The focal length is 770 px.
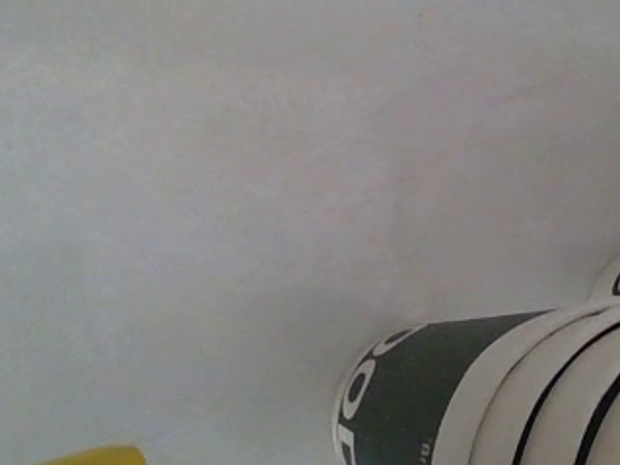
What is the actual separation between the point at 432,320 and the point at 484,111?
0.270ft

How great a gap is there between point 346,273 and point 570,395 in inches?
5.34

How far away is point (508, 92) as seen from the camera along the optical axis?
29.2 cm

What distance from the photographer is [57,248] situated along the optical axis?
23.9cm

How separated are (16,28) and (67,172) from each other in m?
0.045

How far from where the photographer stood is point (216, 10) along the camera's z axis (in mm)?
257

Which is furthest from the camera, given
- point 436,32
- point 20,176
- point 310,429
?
point 436,32

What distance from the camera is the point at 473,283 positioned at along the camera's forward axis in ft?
0.925

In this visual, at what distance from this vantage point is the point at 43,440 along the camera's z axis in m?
0.235

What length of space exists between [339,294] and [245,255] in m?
0.035

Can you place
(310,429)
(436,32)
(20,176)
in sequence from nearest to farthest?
1. (20,176)
2. (310,429)
3. (436,32)

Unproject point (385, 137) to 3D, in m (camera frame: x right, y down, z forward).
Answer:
(0.028, -0.034, 0.274)

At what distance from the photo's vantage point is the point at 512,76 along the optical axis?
0.292 metres

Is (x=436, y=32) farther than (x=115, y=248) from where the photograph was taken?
Yes

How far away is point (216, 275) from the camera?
253 mm

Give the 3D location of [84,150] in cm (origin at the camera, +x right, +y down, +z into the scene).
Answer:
(-6.7, -2.5, 24.2)

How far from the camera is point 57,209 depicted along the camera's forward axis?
239 mm

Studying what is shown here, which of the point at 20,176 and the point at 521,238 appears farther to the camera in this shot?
the point at 521,238

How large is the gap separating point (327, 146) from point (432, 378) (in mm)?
104

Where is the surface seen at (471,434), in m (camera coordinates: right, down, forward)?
(0.034, 0.042, 0.158)

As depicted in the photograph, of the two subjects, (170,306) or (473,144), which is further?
(473,144)

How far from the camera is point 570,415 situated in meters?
0.133

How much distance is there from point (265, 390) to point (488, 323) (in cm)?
8.7
